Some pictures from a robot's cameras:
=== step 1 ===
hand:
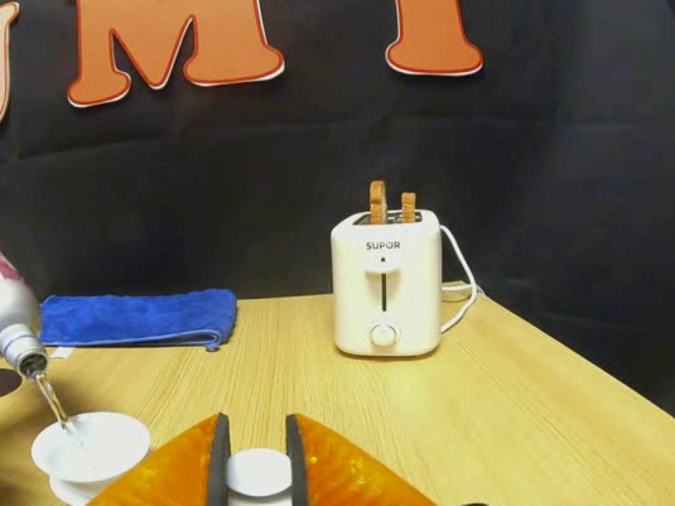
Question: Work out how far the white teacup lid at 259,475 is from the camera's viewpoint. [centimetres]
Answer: The estimated depth of the white teacup lid at 259,475 from the camera is 10.8 cm.

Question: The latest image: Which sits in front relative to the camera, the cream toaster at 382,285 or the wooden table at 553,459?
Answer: From the camera's viewpoint, the closer of the cream toaster at 382,285 and the wooden table at 553,459 is the wooden table.

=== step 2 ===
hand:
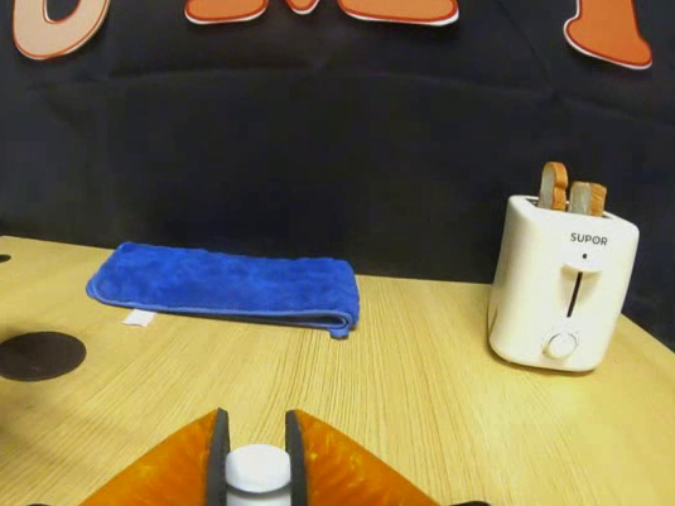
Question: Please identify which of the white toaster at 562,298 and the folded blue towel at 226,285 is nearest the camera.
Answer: Of the white toaster at 562,298 and the folded blue towel at 226,285, nearest the camera position is the white toaster.

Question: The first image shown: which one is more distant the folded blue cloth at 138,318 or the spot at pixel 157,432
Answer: Ranking the folded blue cloth at 138,318 and the spot at pixel 157,432 by depth, the farther comes out as the folded blue cloth at 138,318.

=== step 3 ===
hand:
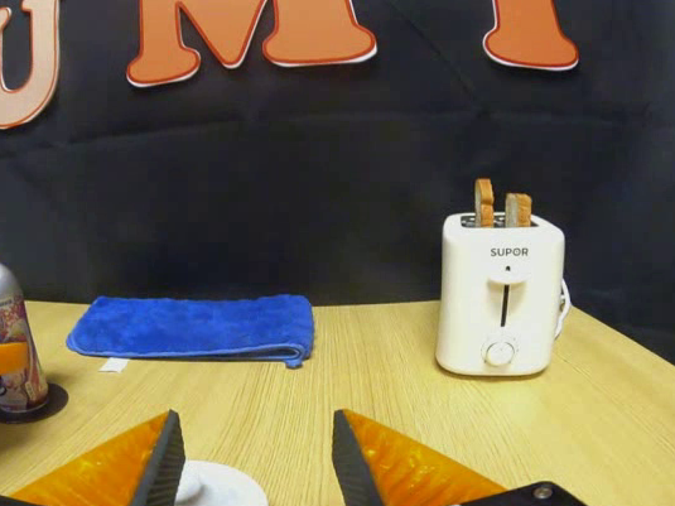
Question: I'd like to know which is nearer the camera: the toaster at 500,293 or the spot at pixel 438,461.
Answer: When the toaster at 500,293 and the spot at pixel 438,461 are compared by distance to the camera, the closer is the spot at pixel 438,461.

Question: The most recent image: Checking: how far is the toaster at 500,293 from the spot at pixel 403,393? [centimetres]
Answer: Taking depth into account, the toaster at 500,293 and the spot at pixel 403,393 are 13.7 cm apart.

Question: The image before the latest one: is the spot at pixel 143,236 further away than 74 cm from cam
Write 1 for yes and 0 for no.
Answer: 0

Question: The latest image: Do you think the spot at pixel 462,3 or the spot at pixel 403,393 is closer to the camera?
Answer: Of the spot at pixel 403,393 and the spot at pixel 462,3, the one nearer the lens is the spot at pixel 403,393.

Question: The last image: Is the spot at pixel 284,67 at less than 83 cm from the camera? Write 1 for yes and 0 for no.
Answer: 1

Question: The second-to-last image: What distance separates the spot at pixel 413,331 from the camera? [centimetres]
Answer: The estimated depth of the spot at pixel 413,331 from the camera is 42.7 cm.

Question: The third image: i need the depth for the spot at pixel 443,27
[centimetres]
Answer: Measured from the camera, the spot at pixel 443,27 is 45.4 cm away.

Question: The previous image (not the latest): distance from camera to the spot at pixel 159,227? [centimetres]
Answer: The picture puts the spot at pixel 159,227 at a depth of 56.2 cm.

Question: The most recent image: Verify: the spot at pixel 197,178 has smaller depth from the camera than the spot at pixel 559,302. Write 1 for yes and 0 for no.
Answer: 0

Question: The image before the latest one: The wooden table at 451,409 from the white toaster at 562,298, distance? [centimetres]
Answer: A straight line from the wooden table at 451,409 to the white toaster at 562,298 would be 14.2 cm long.

